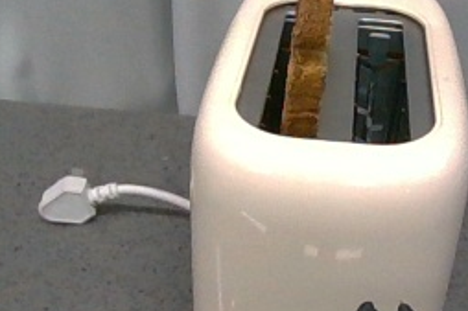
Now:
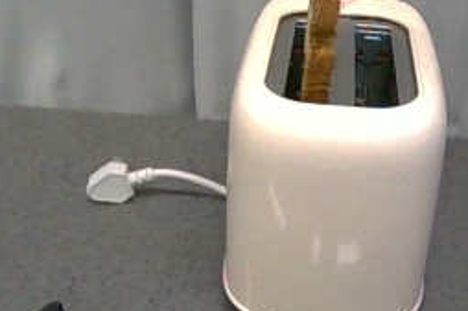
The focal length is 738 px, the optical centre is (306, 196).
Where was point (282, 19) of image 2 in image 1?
[268, 12]
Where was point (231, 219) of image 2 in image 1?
[197, 273]
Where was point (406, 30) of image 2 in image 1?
[422, 27]
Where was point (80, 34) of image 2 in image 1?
[42, 16]
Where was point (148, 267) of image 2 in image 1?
[105, 310]
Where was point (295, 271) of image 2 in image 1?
out of view
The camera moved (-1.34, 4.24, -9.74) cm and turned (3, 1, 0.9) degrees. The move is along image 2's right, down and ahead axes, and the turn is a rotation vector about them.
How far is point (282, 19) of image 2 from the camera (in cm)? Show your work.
Match in image 1: (268, 12)
Lens distortion: small
Corrected for the turn = (268, 12) rotated by (-3, -1, -0.9) degrees = (253, 53)
Parallax in y = 53 - 19 = 34 px
Pixels from centre = 53 - 196 = -143 px
Depth = (focal length * move down - pixels from centre * move ahead) / parallax = (738 * 4.24 - (-143) * (-9.74)) / 34 = (3129.12 - 1392.82) / 34 = 1736.3 / 34 = 51.1 cm
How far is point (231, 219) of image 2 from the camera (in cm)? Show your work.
Match in image 1: (197, 273)
Lens distortion: small
Corrected for the turn = (197, 273) rotated by (-3, -1, -0.9) degrees = (185, 314)
Parallax in y = 314 - 219 = 95 px
Pixels from centre = 314 - 196 = 118 px
Depth = (focal length * move down - pixels from centre * move ahead) / parallax = (738 * 4.24 - 118 * (-9.74)) / 95 = (3129.12 - (-1149.32)) / 95 = 4278.44 / 95 = 45.0 cm
